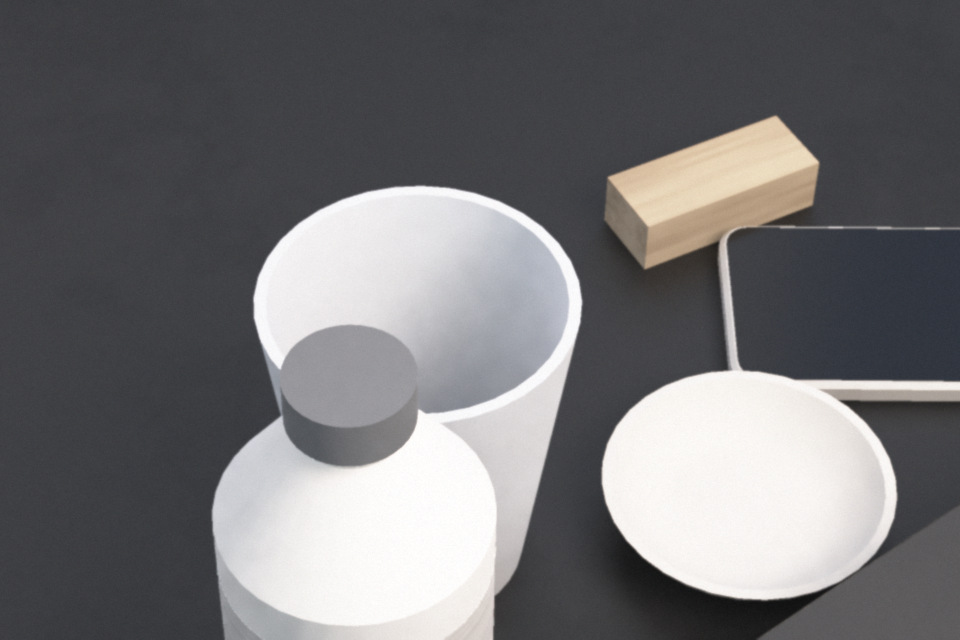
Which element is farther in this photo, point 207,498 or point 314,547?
point 207,498

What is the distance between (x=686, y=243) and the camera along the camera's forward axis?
0.75 m

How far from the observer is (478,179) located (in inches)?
30.58

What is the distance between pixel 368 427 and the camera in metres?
0.50

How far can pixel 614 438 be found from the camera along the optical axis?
2.222ft

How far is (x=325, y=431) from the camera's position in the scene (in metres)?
0.50

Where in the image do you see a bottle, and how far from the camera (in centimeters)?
(355, 507), 51.7 centimeters

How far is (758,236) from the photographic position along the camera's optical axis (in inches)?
29.47

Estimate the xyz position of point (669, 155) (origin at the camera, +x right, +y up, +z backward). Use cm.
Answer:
(6.1, 5.3, -75.8)

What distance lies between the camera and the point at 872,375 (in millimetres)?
709

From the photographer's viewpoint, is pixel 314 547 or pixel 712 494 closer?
pixel 314 547

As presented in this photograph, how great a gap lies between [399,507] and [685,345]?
0.739ft

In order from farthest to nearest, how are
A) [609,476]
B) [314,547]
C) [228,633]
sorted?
[609,476] → [228,633] → [314,547]

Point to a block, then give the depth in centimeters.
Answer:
[710, 191], 74.7 centimeters

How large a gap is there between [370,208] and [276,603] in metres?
0.14

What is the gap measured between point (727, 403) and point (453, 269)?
10.3 centimetres

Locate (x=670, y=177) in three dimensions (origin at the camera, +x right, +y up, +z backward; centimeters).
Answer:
(6.1, 4.5, -75.1)

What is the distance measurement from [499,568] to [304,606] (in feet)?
0.44

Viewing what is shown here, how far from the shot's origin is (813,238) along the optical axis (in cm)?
74.8
